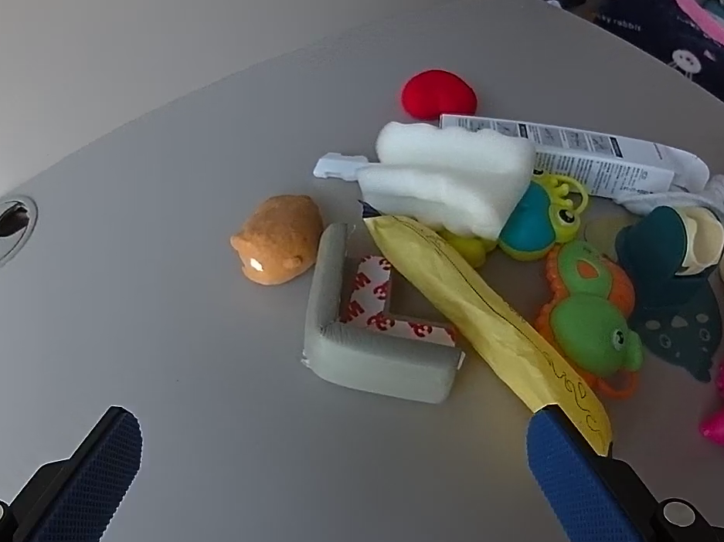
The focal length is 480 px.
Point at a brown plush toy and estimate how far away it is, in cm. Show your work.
Location: (277, 243)
Opposite edges: (238, 255), (322, 221)
Span in pixels = √((322 - 238)² + (255 - 221)²) = 91 px
True span ≈ 4.0 cm
Depth = focal length × true span / span in pixels = 480 × 4.0 / 91 = 21.1 cm
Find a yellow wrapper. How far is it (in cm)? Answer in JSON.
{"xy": [512, 347], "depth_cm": 15.7}
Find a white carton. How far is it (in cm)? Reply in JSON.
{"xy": [611, 163], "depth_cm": 22.4}
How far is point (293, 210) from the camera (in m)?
0.209
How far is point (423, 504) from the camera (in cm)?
16.1
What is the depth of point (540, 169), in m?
0.238
